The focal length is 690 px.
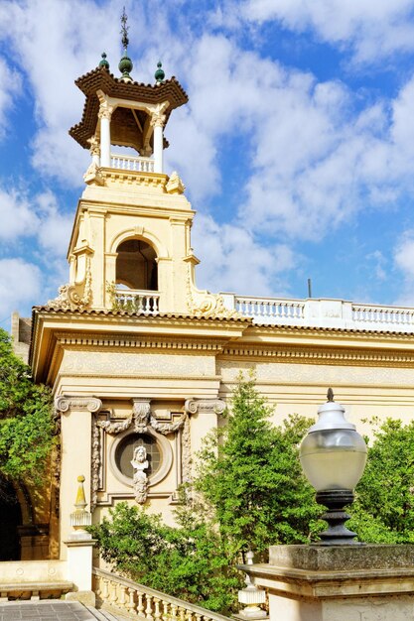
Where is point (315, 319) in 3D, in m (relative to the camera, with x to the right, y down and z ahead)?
(3.22, 0.28, 20.56)

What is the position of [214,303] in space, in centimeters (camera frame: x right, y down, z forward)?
(22, -21, 1922)

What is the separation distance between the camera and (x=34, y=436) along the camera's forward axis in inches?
720

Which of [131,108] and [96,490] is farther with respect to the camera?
[131,108]

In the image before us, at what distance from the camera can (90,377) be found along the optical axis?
17.6 m

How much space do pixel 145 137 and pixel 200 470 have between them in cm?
1216

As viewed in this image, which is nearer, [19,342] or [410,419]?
[410,419]

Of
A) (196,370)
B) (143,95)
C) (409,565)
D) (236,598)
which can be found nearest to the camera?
(409,565)

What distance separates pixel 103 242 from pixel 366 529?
34.5ft

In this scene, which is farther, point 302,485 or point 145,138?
point 145,138

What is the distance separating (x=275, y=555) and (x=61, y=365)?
14194 mm

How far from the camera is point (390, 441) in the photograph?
18344 millimetres

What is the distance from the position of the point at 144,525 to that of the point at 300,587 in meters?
12.6

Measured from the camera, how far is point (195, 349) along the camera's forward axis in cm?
1867

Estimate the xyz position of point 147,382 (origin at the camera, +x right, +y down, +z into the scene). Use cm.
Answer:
(-155, 188, 1803)

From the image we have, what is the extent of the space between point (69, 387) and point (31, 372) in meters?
4.65

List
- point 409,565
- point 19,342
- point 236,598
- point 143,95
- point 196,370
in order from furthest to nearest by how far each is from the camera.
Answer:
point 19,342 > point 143,95 > point 196,370 > point 236,598 > point 409,565

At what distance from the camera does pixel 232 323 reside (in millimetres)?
18500

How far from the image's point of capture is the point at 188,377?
18375 millimetres

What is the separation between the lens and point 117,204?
20469 millimetres

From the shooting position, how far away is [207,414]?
60.0 feet

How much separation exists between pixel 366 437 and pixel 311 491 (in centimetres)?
276

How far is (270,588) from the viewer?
4.32 meters
